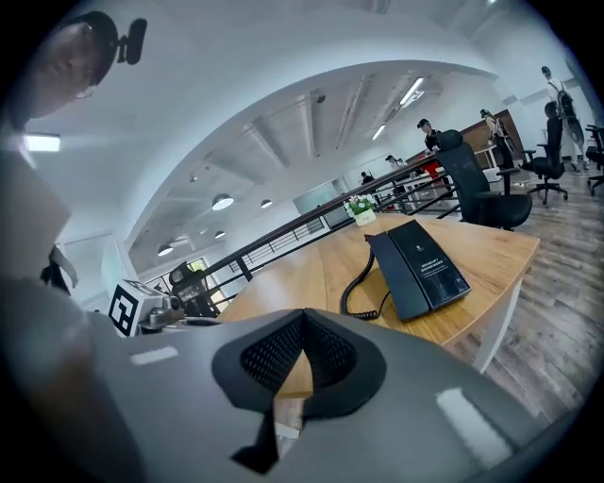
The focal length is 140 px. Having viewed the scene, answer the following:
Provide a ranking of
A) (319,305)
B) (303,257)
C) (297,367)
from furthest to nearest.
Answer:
1. (303,257)
2. (319,305)
3. (297,367)

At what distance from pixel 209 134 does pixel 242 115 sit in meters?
0.35

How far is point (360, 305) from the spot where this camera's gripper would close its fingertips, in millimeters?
223

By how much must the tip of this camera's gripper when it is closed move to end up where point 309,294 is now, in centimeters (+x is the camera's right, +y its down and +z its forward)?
(1.9, 11.3, 30.9)

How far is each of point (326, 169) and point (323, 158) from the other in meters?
0.43

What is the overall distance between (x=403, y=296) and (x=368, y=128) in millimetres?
6113

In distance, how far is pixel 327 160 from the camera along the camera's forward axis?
522.1 cm

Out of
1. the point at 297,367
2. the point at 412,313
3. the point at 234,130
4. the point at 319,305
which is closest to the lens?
the point at 412,313

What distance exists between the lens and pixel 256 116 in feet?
3.58

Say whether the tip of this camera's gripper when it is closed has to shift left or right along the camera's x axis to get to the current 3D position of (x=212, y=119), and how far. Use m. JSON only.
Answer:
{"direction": "left", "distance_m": 0.860}

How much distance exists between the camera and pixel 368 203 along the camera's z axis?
76.4cm

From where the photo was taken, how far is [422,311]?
0.16m

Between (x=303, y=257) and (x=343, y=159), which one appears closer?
(x=303, y=257)

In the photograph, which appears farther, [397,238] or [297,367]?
[397,238]

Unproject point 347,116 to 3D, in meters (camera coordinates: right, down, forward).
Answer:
(1.249, -3.638, 3.329)

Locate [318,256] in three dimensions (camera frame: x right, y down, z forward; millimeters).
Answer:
(67, 82, 716)

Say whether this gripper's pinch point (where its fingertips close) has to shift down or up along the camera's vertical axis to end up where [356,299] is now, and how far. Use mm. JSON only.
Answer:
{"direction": "down", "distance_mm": 80}

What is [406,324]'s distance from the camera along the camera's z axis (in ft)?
0.58

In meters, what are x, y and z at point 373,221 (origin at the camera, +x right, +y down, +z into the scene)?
(0.405, -0.112, 0.798)

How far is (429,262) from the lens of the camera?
0.635ft

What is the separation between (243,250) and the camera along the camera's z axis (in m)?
1.27

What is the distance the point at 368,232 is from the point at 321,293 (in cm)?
43.1

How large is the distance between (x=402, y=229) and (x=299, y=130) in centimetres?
448.8

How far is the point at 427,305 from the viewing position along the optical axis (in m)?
0.16

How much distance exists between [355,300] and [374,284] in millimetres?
61

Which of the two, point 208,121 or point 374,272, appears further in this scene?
point 208,121

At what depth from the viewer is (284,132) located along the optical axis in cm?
332.4
